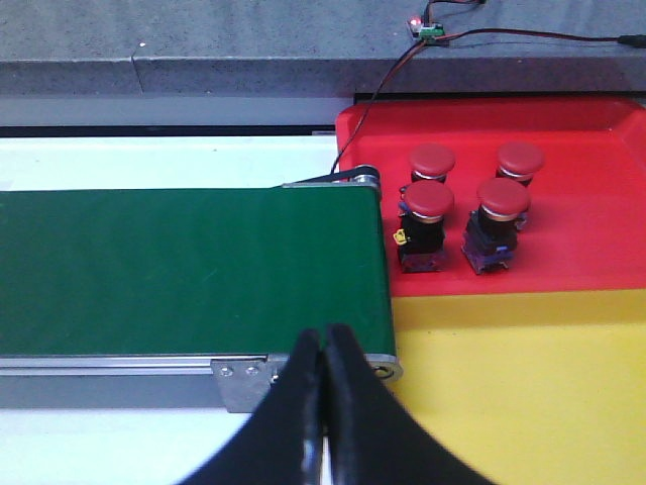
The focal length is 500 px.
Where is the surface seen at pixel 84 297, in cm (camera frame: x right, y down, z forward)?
(-15.5, 4.4, 32.9)

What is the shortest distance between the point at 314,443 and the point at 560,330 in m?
0.362

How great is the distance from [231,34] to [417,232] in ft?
0.972

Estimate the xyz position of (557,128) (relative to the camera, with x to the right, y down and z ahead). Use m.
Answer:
(0.260, -0.111, 0.547)

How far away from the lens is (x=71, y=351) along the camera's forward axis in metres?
0.302

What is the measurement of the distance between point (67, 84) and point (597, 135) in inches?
21.99

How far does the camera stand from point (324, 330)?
30.7 centimetres

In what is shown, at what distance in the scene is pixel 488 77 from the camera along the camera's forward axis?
498 mm

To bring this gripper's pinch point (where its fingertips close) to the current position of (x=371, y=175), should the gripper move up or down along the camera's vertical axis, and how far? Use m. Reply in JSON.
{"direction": "up", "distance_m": 0.078}

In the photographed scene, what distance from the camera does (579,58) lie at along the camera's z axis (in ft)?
1.578

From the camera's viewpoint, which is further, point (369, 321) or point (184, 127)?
point (184, 127)

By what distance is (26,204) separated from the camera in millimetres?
390

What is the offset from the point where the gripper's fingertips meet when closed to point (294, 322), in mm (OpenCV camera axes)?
(-19, 26, 197)

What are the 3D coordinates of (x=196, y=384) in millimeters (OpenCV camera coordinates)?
(-89, 110, 360)

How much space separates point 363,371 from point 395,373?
0.221m

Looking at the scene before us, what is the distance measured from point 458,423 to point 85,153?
1.507 ft

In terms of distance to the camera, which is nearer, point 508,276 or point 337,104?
point 508,276

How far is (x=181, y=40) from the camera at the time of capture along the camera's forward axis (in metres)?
0.514

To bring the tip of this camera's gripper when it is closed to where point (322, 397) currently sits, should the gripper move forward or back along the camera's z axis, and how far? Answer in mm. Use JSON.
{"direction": "back", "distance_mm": 30}

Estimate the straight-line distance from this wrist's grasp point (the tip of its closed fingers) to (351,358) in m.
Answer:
0.023

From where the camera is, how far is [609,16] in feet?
1.764

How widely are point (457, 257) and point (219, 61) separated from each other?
0.965 ft

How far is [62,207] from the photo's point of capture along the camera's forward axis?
0.388 metres

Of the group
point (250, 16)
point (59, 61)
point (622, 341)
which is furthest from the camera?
point (250, 16)

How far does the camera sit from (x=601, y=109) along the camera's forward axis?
20.91 inches

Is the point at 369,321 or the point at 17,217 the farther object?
the point at 17,217

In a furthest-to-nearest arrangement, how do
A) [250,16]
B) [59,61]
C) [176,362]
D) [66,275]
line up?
[250,16], [59,61], [66,275], [176,362]
